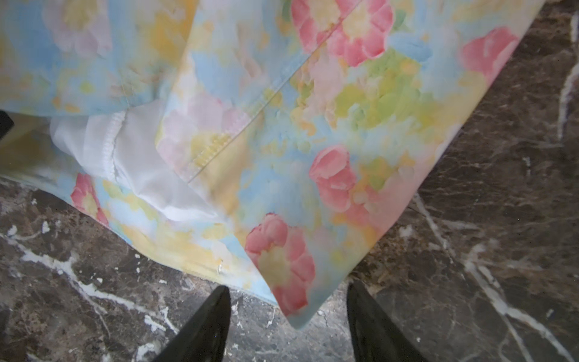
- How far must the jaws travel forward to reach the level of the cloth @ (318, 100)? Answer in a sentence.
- For the fingertips to be even with the cloth @ (318, 100), the arm must advance 2.7 inches.
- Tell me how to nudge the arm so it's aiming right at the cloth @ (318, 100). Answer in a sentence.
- For a straight-on approach to the cloth @ (318, 100), shift the end effector 0.7 inches to the right and 2.9 inches up.
